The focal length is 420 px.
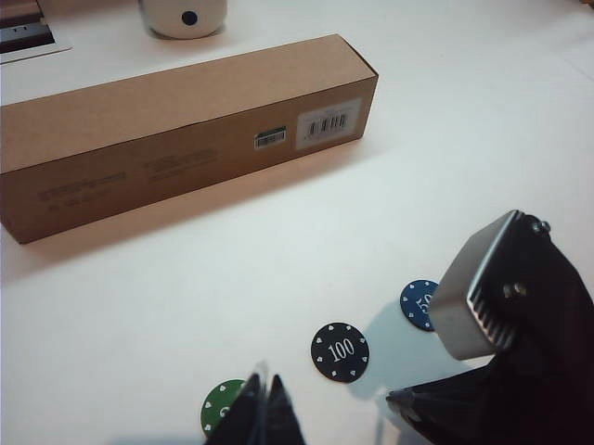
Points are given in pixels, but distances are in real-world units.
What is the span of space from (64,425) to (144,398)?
0.04 meters

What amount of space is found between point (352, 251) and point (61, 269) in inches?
8.18

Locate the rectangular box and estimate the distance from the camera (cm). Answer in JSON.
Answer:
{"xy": [175, 129], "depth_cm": 29.0}

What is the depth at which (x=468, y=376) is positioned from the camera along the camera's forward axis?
0.734 feet

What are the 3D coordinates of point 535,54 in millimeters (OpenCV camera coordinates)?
(274, -202, 505)

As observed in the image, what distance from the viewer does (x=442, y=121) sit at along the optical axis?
1.378 feet

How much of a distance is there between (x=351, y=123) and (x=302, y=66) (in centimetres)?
6.6

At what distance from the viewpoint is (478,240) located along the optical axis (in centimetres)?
17.6

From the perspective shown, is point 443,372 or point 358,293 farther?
point 358,293

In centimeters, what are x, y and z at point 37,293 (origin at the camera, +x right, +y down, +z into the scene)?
(-17.8, 4.7, 28.2)

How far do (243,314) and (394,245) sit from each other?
129 millimetres

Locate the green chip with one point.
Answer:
(218,408)

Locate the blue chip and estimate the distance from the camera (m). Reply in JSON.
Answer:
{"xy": [418, 302], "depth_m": 0.304}

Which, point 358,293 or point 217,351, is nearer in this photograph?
point 217,351

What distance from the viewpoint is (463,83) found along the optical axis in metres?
0.46

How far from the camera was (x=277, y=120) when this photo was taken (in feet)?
1.08

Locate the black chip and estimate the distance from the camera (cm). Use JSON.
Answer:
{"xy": [340, 352], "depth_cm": 27.8}

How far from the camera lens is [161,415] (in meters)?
0.25

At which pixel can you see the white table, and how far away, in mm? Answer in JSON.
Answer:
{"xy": [483, 120], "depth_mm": 428}

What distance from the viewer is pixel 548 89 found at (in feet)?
1.53

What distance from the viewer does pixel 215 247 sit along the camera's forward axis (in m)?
0.32

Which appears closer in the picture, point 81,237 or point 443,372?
point 443,372
